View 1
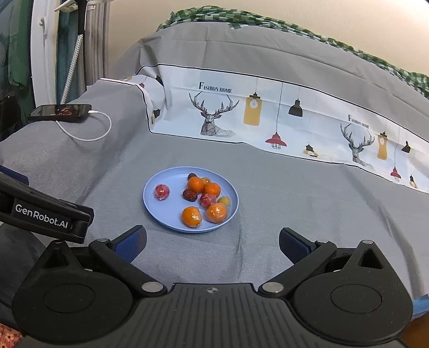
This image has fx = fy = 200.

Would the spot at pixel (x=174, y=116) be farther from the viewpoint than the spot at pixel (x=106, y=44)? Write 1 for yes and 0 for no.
0
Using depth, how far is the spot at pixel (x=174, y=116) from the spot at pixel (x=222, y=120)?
Looks like 18.0 cm.
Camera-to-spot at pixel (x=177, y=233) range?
Estimated at 36.0 cm.
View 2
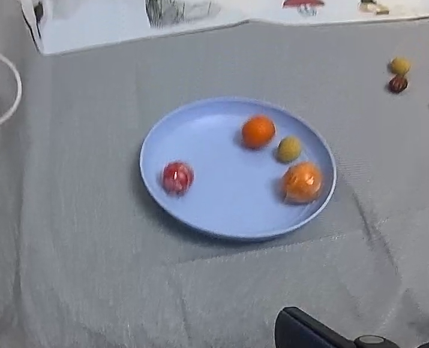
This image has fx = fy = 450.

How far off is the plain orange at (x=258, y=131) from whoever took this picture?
Roughly 47.8 cm from the viewpoint.
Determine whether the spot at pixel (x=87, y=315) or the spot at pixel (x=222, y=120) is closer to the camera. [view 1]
That would be the spot at pixel (x=87, y=315).
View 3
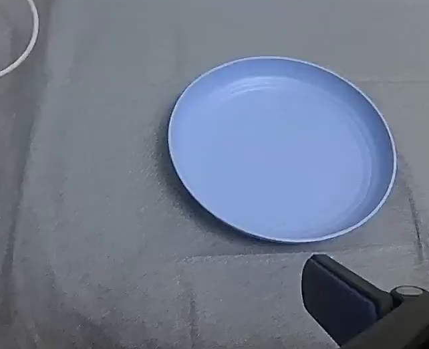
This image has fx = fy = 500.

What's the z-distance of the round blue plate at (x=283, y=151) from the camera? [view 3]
It's 43.7 cm away.
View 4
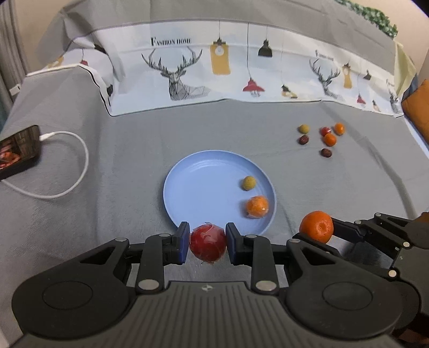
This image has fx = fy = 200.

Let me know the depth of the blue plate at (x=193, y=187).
The blue plate at (x=193, y=187) sits about 36.4 cm away.
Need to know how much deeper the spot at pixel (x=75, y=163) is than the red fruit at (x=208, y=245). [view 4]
By about 11.7 cm.
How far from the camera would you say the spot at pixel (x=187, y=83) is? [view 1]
73.1 cm, roughly.
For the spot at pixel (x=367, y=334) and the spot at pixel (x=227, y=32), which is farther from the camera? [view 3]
That would be the spot at pixel (x=227, y=32).
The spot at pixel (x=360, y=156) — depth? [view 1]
Around 70.0 cm.
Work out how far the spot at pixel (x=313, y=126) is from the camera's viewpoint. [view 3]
Depth: 45.2 cm.
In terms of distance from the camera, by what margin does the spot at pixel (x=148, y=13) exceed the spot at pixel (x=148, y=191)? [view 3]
13.5 cm farther.
